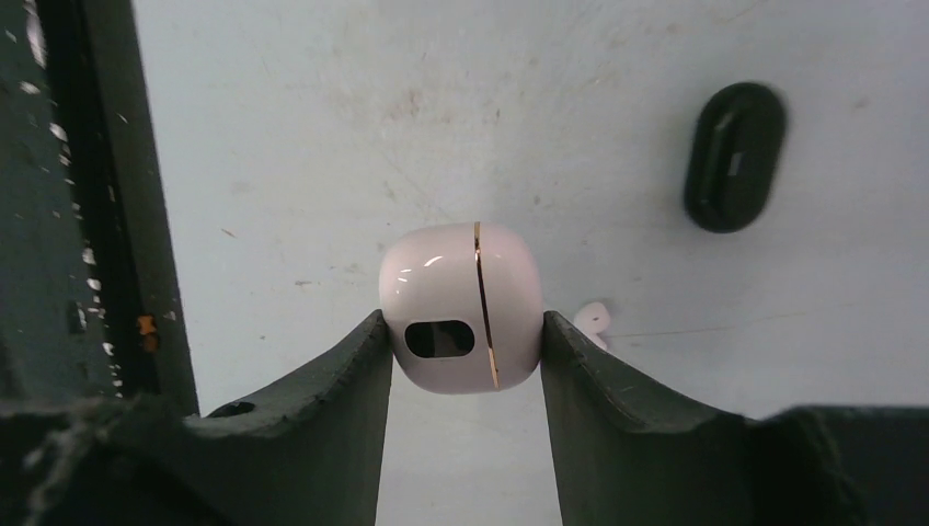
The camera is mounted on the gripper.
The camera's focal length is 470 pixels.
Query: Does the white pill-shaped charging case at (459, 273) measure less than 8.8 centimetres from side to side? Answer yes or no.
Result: Yes
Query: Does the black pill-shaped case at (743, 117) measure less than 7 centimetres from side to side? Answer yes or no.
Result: Yes
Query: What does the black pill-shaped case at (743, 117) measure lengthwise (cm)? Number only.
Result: 6.5
